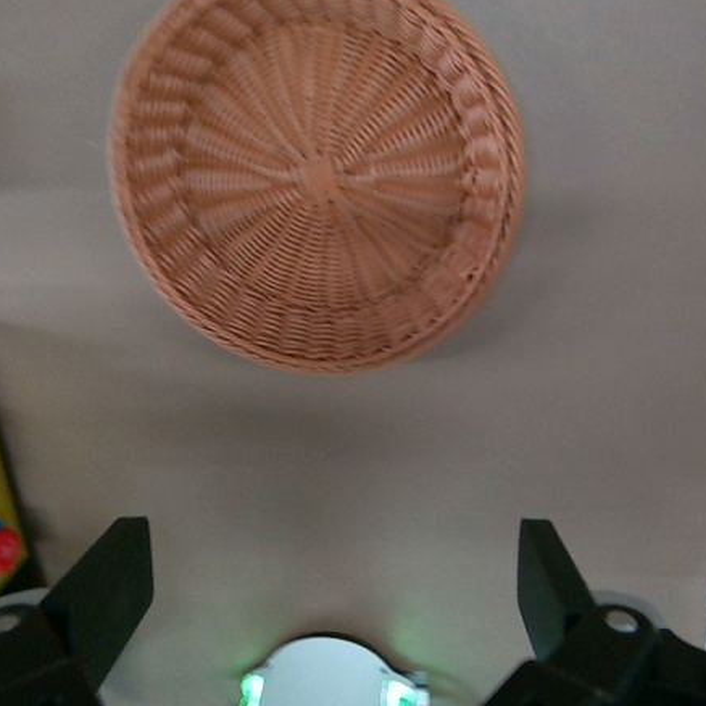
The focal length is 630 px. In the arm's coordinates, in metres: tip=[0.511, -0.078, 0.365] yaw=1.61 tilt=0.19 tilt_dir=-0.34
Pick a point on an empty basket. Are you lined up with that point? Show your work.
Empty basket: at (319, 160)
Going straight down, the gripper lands at: (400, 242)
Error right in the image ≈ -0.061 m
Error up in the image ≈ 0.064 m
Image right, in the arm's axes = (cos(yaw), sin(yaw)) = (cos(1.61), sin(1.61)) = (-0.039, 0.999)
Image up, in the arm's axes = (-sin(yaw), cos(yaw)) = (-0.999, -0.039)
Move = error right · image right + error up · image up = -0.061 · (-0.039, 0.999) + 0.064 · (-0.999, -0.039) = (-0.062, -0.063) m
Target = tip + move = (0.511, -0.078) + (-0.062, -0.063) = (0.449, -0.141) m
Length of the move = √((-0.062)² + (-0.063)²) = 0.088 m
Lined up (within 0.02 m)? 0.088 ≥ 0.02, so no
